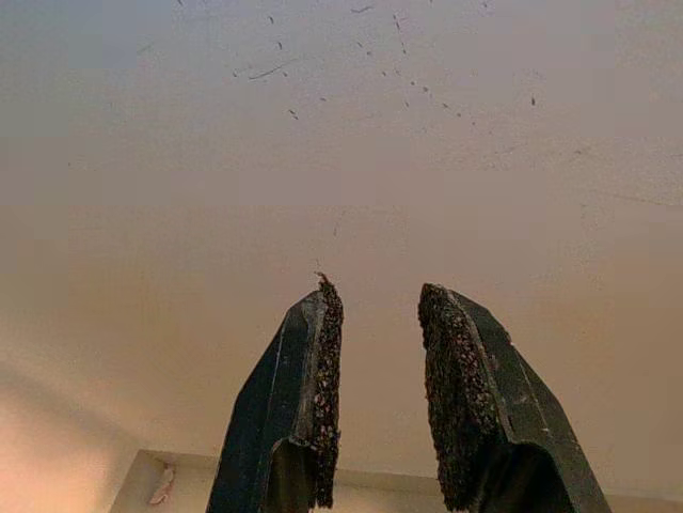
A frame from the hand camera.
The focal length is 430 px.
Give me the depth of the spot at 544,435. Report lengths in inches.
about 3 inches

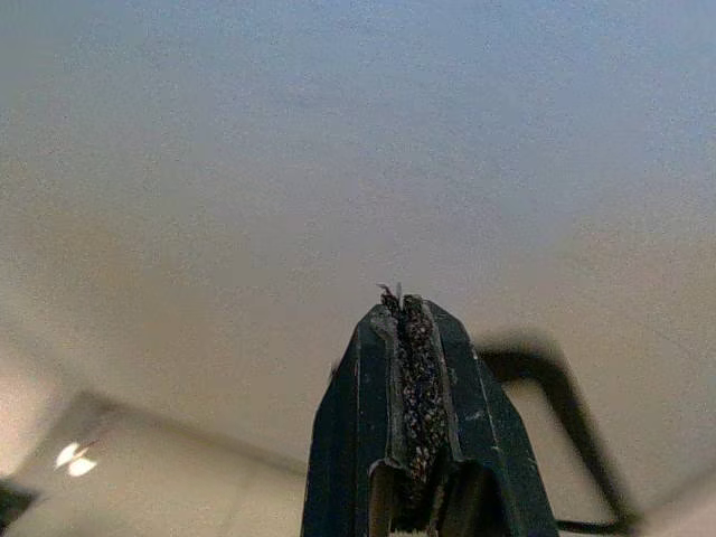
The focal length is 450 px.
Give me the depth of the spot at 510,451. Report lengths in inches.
about 3 inches

